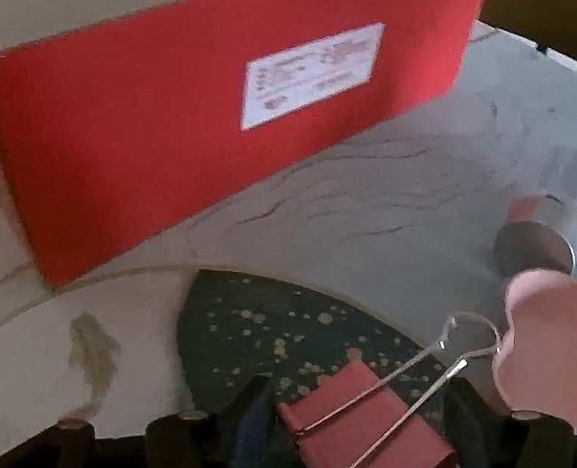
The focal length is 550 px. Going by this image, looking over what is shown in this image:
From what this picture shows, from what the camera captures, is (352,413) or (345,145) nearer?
(352,413)

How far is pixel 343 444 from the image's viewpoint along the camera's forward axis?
130 millimetres

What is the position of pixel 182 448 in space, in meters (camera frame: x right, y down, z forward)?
(-0.019, 0.036, 0.088)

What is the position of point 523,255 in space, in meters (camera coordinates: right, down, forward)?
(0.098, 0.008, 0.216)

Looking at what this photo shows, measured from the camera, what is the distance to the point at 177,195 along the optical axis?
22.9 cm

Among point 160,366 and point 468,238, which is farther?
point 468,238

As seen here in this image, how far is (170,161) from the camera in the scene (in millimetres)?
212

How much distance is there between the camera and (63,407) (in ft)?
0.584

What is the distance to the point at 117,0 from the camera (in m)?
0.352

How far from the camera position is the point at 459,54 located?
1.030 feet

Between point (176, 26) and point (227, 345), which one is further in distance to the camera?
point (227, 345)

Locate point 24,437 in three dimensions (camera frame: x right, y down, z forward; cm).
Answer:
(-9.4, 6.9, 16.8)

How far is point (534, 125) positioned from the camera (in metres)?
0.323

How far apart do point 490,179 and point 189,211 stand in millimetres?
156

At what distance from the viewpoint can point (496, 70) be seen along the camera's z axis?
370 millimetres

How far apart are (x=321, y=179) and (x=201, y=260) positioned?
7.5 cm

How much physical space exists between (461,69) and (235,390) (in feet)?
0.930

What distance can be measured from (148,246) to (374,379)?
125mm

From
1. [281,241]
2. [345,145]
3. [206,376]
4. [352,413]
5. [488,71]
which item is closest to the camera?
[352,413]

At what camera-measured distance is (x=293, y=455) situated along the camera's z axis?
6.78 inches

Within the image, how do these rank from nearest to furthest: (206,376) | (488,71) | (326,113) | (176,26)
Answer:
(176,26)
(206,376)
(326,113)
(488,71)

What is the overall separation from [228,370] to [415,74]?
0.639 ft

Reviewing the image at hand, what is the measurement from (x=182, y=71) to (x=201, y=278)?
0.083 m
